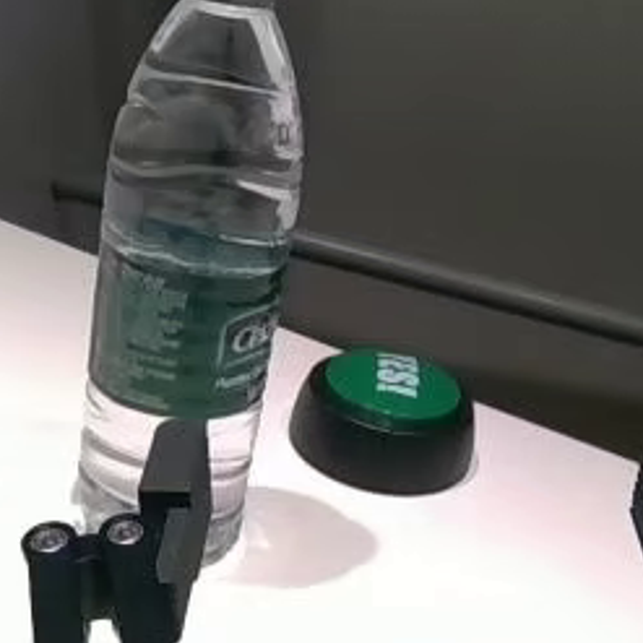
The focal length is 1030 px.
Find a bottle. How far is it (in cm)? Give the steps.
Position in the image: (209, 147)
Edge pixels: (103, 219), (288, 246)
Span in pixels = sqrt((288 - 103)**2 + (246 - 219)**2) = 187 px
Actual span ~ 5.7 cm
Depth = focal length * actual span / span in pixels = 1030 * 5.7 / 187 = 31.4 cm
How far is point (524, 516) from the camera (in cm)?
44.4
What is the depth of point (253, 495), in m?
0.420
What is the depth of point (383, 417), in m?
0.435
